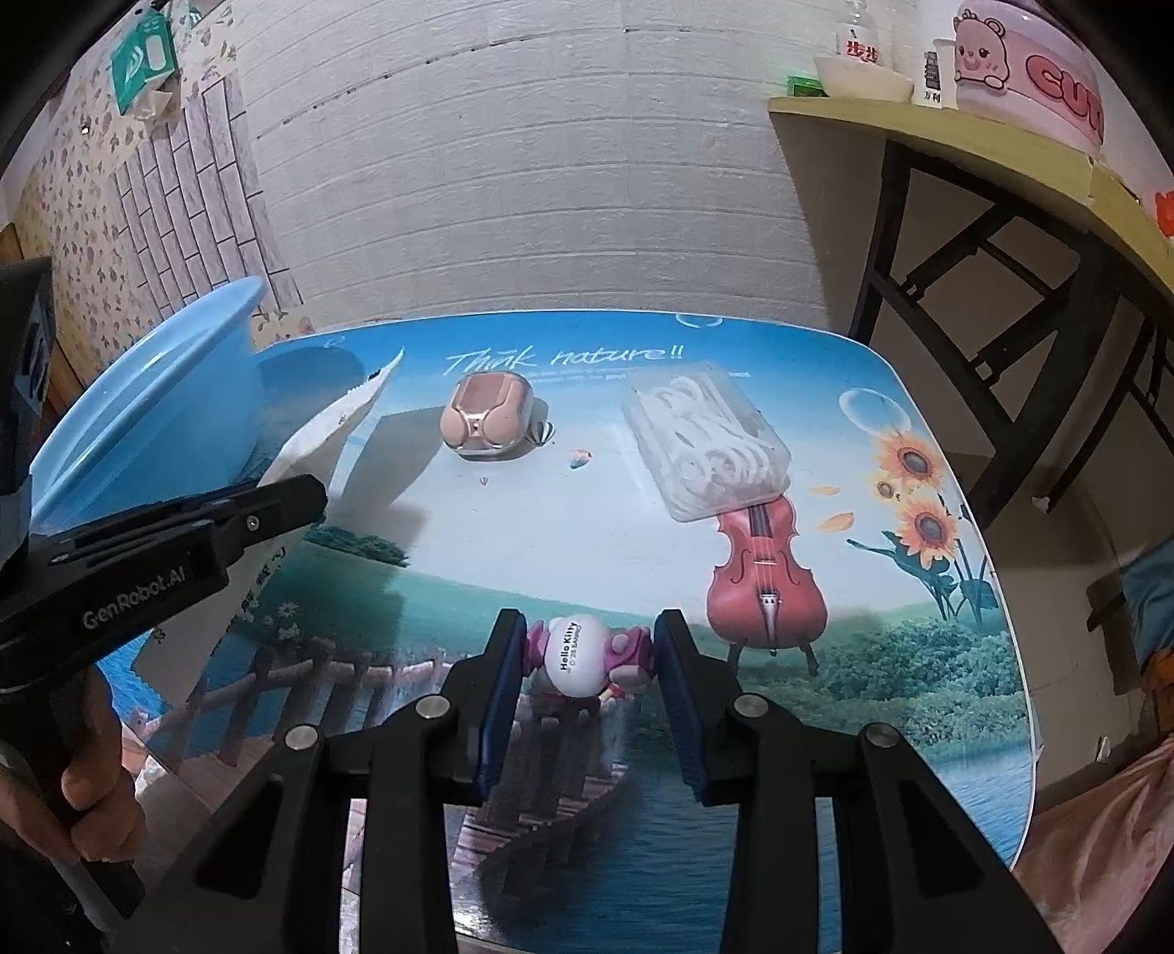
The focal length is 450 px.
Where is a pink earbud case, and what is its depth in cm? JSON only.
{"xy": [481, 419], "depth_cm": 19.5}
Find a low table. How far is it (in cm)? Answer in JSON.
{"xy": [918, 698], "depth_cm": 11.8}
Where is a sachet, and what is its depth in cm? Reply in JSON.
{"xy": [345, 419], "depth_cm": 16.4}
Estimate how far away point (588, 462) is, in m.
0.207
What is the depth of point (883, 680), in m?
0.126
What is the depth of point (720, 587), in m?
0.159
